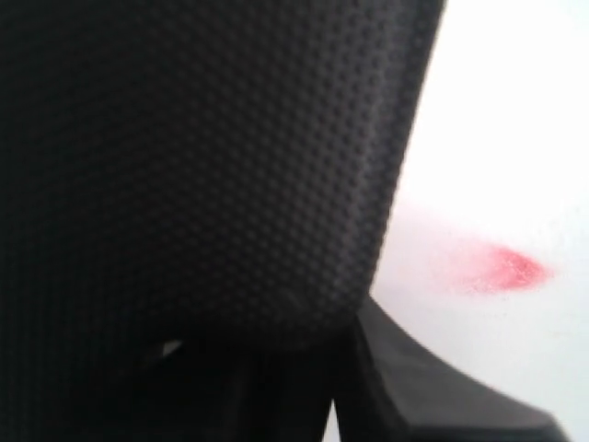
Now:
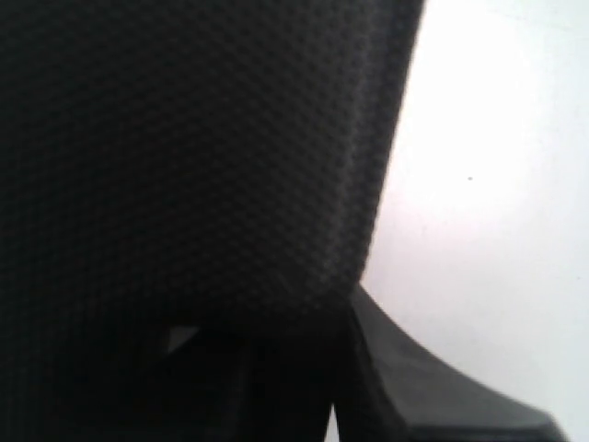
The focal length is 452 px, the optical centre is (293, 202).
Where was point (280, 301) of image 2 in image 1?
moved
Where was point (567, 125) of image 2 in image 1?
out of view
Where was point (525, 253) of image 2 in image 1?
out of view
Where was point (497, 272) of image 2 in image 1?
out of view
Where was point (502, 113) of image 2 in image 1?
out of view
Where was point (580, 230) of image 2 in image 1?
out of view
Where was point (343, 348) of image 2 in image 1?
on the gripper
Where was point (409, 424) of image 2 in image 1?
on the gripper
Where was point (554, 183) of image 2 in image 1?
out of view
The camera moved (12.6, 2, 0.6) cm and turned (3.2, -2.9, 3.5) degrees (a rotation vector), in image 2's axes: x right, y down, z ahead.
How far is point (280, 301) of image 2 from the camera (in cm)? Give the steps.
Same point in image 1: it moved, so can't triangulate
Depth ≈ 8.2 cm
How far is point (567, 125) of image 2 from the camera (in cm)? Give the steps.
Same point in image 1: out of view, so can't triangulate
Depth ≈ 12.3 cm
